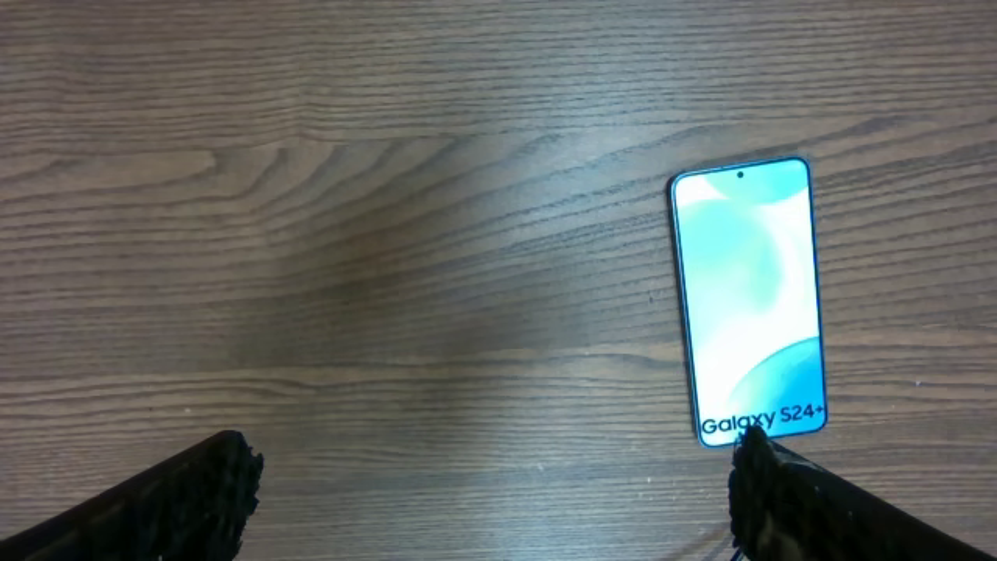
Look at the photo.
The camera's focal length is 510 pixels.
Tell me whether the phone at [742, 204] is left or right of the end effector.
right

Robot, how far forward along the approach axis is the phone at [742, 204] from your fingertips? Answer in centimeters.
19.2

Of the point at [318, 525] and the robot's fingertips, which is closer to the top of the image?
the robot's fingertips

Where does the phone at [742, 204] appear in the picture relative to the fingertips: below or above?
above

